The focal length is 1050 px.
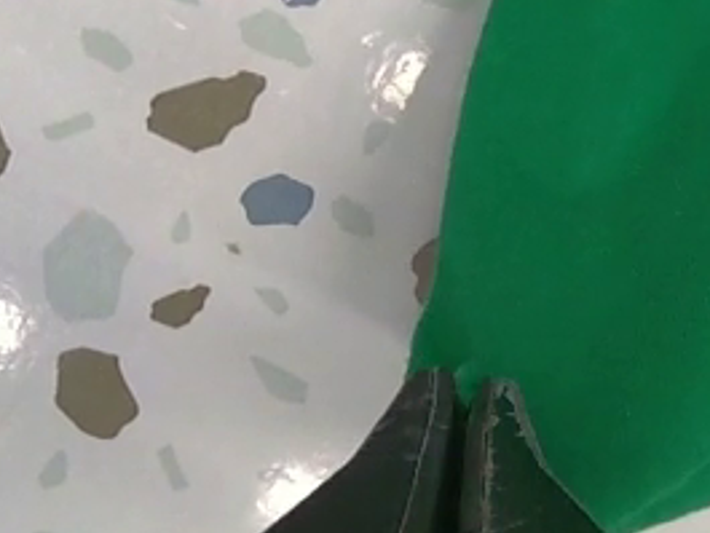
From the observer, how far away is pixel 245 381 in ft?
0.801

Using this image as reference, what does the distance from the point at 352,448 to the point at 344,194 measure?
0.194 ft

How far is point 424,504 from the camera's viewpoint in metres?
0.099

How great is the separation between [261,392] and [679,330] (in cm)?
9.6

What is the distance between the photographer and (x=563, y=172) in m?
0.238

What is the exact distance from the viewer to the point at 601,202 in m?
0.237

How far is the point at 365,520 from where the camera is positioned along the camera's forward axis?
95 mm

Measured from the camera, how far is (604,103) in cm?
23.8

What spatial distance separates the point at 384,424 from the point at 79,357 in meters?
0.131

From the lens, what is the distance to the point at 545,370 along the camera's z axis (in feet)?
0.750

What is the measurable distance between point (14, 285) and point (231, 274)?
45 mm

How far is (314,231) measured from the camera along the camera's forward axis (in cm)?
24.3

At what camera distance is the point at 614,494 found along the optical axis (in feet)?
0.721

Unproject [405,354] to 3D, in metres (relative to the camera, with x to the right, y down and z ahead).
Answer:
(0.012, 0.021, 0.248)

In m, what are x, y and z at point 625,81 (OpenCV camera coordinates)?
(0.064, -0.044, 0.239)

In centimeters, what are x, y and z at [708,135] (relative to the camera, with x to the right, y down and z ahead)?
(8.4, -3.1, 23.8)

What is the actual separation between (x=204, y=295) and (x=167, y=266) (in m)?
0.010

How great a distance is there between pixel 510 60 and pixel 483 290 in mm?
54
